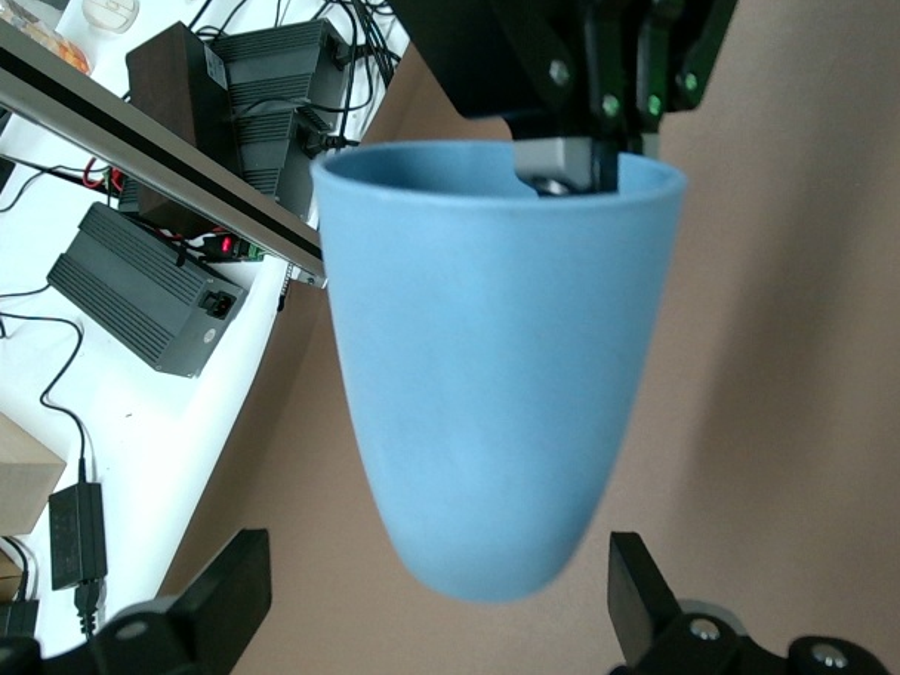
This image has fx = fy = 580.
[INFO] L/R of the tapered light-blue plastic cup near (x=498, y=373) w.r.t. gripper: Right
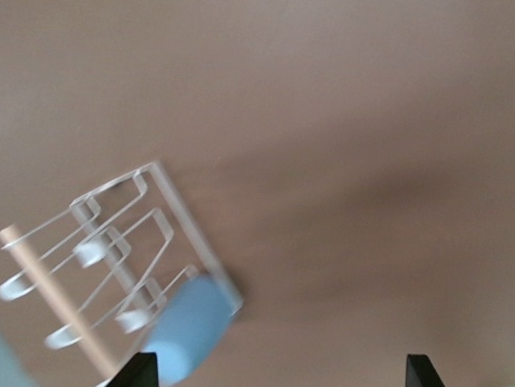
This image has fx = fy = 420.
[INFO] L/R of the cup near (x=187, y=325) w.r.t. gripper: Left
